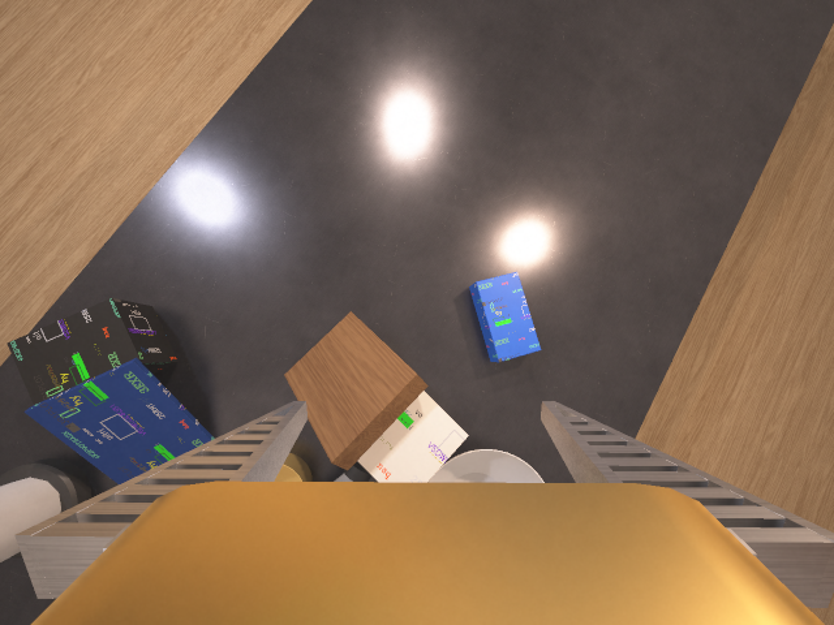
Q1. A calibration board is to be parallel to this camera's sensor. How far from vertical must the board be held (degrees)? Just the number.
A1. 81

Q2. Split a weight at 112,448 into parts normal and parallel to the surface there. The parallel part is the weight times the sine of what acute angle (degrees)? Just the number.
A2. 31

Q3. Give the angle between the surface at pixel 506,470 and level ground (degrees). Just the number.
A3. 42

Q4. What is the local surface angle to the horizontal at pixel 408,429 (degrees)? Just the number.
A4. 0

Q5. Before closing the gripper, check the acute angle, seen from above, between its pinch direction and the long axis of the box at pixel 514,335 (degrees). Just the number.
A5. 75

